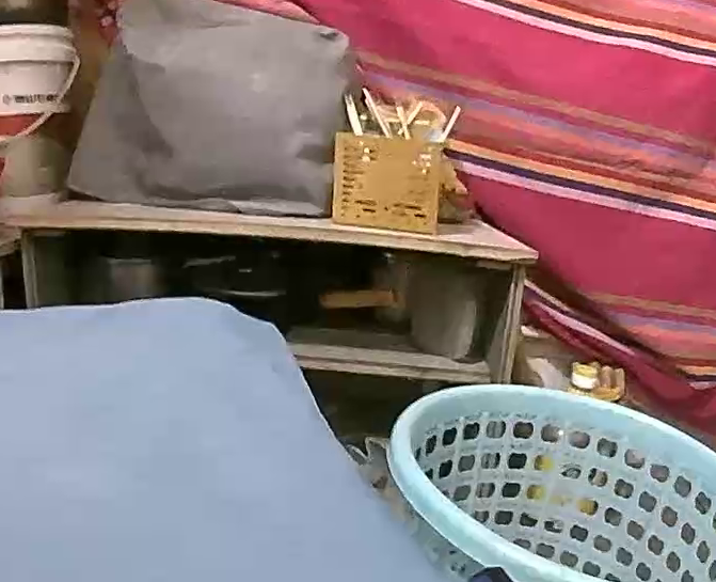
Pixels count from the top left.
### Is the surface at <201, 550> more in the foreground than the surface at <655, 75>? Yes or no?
Yes

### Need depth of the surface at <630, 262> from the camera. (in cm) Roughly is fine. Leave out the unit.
132

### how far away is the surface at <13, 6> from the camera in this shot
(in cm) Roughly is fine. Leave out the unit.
100

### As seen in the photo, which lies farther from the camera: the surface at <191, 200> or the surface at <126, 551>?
surface at <191, 200>

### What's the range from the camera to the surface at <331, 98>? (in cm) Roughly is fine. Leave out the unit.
98

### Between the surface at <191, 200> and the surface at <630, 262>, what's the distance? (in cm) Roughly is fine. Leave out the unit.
89

